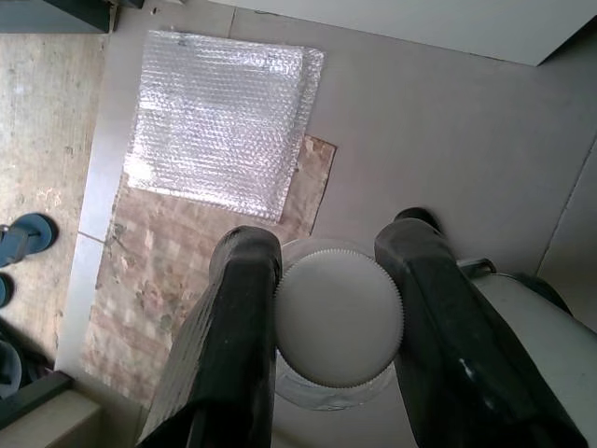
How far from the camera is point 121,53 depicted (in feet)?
2.297

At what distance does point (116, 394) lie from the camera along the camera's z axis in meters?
0.819

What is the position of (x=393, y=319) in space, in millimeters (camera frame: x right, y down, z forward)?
(19, 19, 75)

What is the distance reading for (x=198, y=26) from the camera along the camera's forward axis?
2.109 feet

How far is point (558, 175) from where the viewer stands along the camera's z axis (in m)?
0.535

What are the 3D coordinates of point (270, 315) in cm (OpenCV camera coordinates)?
(-0.5, 1.7, 7.0)

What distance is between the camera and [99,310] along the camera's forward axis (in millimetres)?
805

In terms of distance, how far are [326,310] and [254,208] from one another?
58.8cm

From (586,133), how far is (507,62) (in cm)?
14.7

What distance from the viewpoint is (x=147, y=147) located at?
702 millimetres

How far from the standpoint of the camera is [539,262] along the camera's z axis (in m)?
0.553

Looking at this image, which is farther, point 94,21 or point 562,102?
point 94,21

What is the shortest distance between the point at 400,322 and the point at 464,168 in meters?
0.552

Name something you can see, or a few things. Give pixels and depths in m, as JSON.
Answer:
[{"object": "white-capped jar", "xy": [338, 322], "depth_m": 0.075}]

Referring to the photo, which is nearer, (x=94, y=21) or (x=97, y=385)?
(x=94, y=21)

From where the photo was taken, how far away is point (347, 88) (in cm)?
59.5

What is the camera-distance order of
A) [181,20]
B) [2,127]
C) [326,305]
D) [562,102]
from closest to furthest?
[326,305] < [562,102] < [181,20] < [2,127]

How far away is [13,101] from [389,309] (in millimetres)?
1043
